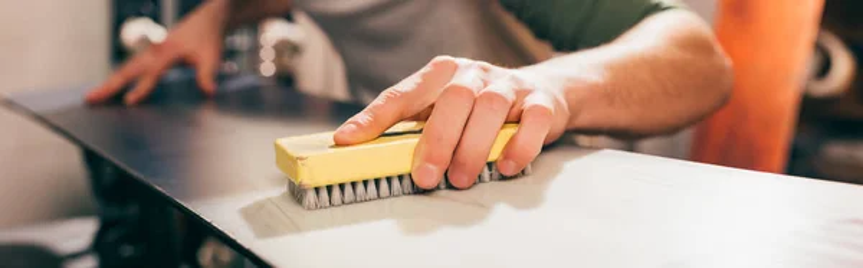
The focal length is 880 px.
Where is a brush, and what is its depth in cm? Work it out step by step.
Pixel: (364, 164)
Edges: (284, 170), (528, 164)
Apparent size = sqrt((528 - 284)**2 + (170 - 164)**2) = 244 px
Real size ~ 14.0 cm
Distance = focal length * real size / apparent size = 880 * 14.0 / 244 = 50.5 cm
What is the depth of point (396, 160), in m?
0.513
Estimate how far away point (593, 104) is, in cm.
65.2
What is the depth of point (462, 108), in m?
0.530
